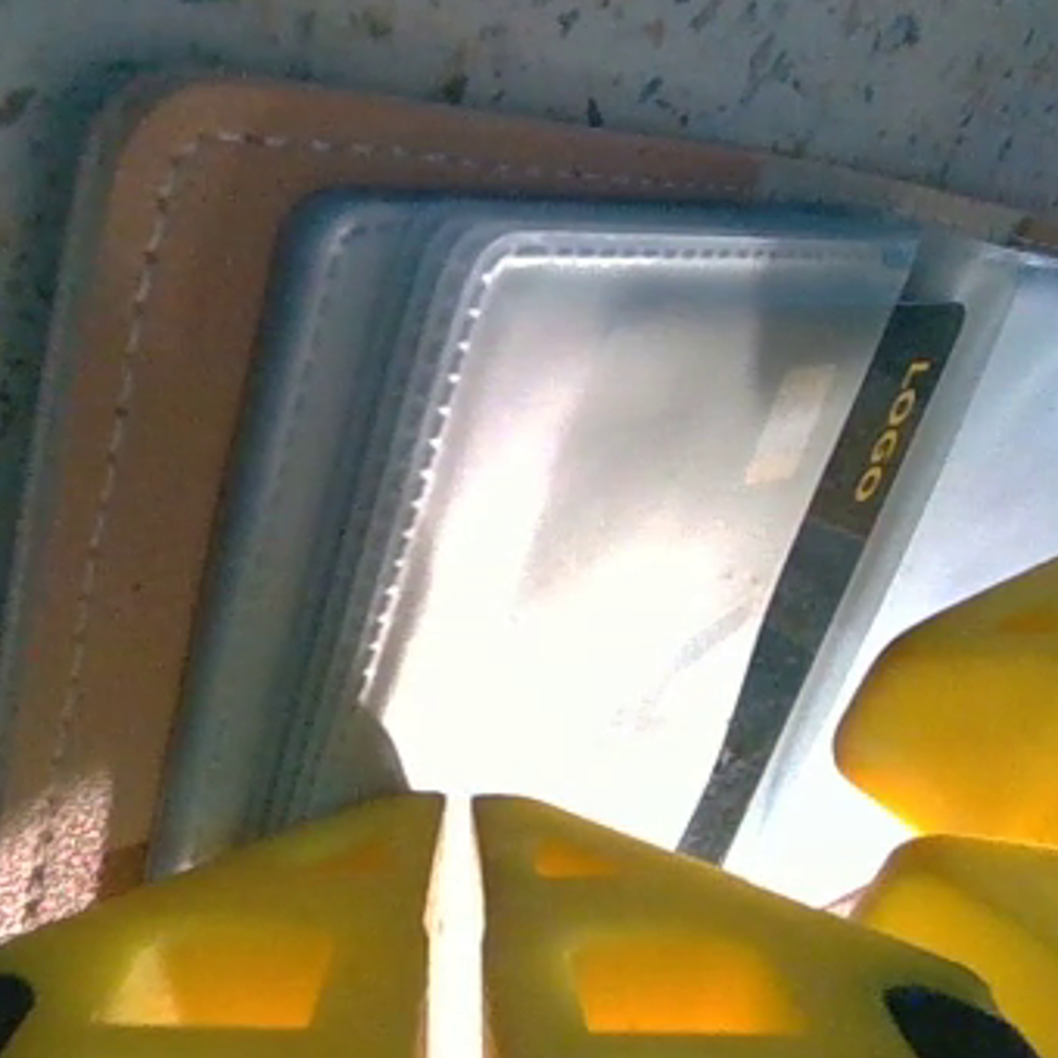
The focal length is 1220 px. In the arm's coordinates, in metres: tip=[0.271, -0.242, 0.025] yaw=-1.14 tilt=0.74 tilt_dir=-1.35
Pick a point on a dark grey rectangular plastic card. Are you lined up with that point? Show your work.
Dark grey rectangular plastic card: at (863, 486)
Going straight down, the gripper lands at: (337, 741)
Offset right in the image ≈ 0.052 m
Offset up in the image ≈ 0.009 m
Image right, in the arm's axes = (cos(yaw), sin(yaw)) = (cos(-1.14), sin(-1.14)) = (0.418, -0.909)
Image up, in the arm's axes = (-sin(yaw), cos(yaw)) = (0.909, 0.418)
Move = offset right × image right + offset up × image up = 0.052 × (0.418, -0.909) + 0.009 × (0.909, 0.418) = (0.030, -0.044) m
New position = tip + move = (0.271, -0.242) + (0.030, -0.044) = (0.301, -0.286) m
Distance to move = √(0.030² + (-0.044)²) = 0.053 m
Lined up (within 0.02 m)? 0.053 ≥ 0.02, so no
